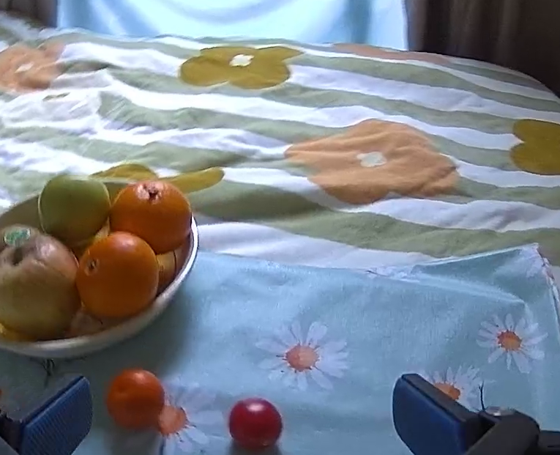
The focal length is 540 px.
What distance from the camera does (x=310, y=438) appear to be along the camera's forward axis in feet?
1.013

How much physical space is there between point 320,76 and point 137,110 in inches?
15.49

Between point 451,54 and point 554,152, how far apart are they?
63.5cm

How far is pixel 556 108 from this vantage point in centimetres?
112.0

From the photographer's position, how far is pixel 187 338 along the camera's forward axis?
1.223 feet

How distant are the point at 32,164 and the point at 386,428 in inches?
33.23

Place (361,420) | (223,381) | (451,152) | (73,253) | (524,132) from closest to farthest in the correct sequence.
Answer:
(361,420), (223,381), (73,253), (451,152), (524,132)

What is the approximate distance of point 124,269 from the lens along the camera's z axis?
0.332 m

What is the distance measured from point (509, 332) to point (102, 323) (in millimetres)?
289

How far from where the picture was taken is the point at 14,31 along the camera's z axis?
4.773 ft

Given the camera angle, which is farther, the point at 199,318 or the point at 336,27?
the point at 336,27

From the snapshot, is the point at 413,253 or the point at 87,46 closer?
the point at 413,253

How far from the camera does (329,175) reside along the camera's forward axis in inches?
33.69

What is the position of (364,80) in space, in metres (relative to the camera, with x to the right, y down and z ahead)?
(0.186, -0.317, 1.145)

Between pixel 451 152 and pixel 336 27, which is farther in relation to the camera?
pixel 336 27

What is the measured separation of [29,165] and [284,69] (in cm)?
57.6

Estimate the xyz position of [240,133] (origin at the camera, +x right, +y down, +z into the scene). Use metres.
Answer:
(-0.071, -0.171, 0.983)

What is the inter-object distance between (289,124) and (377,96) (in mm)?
218

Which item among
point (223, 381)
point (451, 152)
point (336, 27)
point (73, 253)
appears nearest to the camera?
point (223, 381)

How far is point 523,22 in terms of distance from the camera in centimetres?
131.3

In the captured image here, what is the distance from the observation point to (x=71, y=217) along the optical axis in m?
0.371

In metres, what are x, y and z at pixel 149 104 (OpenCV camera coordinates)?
(-0.265, -0.256, 1.085)

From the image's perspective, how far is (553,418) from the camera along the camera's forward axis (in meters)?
0.300
